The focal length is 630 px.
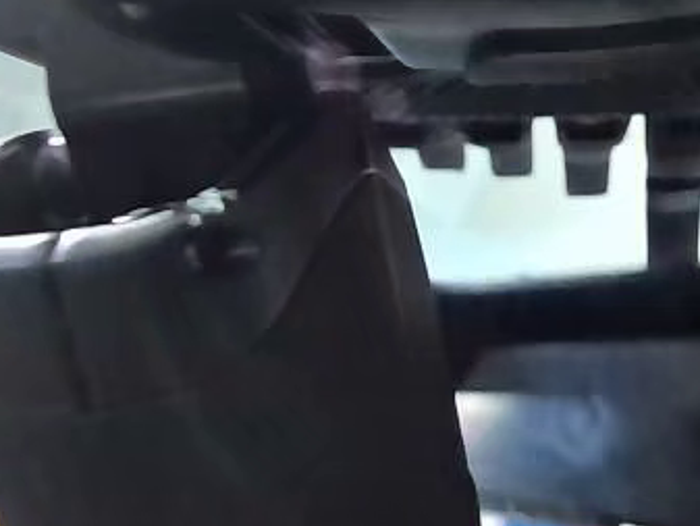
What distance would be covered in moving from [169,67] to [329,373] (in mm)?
34

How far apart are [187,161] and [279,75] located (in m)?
0.01

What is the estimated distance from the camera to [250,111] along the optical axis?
66 millimetres

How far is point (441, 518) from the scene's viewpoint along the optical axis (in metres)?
0.08

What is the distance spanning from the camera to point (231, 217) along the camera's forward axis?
0.198ft

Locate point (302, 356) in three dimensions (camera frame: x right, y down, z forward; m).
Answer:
(-0.004, 0.009, 0.065)

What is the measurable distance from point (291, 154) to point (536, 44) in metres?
0.03

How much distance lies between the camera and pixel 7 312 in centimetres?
6.1

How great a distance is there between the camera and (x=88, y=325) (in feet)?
0.20

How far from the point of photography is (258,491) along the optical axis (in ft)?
0.22

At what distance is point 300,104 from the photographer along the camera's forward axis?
0.221ft

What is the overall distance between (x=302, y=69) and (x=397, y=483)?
0.153ft

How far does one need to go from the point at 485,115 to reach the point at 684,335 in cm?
12.0

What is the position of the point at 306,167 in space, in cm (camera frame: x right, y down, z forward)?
(-0.4, -1.0, 6.6)

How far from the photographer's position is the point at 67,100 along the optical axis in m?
0.07

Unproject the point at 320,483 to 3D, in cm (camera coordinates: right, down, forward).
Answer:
(-0.3, 2.2, 6.9)

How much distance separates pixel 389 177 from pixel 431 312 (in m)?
0.02

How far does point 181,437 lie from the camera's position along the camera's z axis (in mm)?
63
